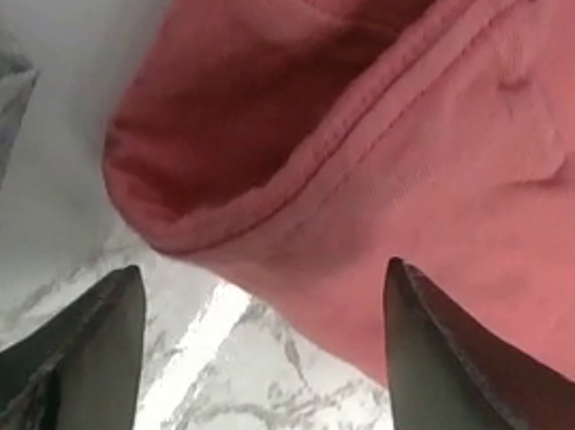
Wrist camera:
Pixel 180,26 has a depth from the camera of 13.5 centimeters.
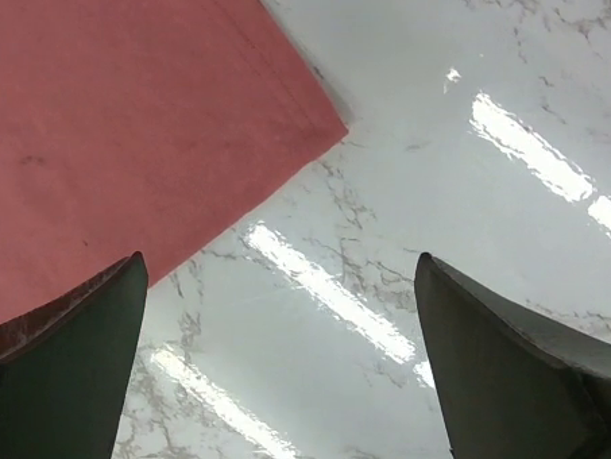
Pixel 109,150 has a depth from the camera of 26.6 centimeters.
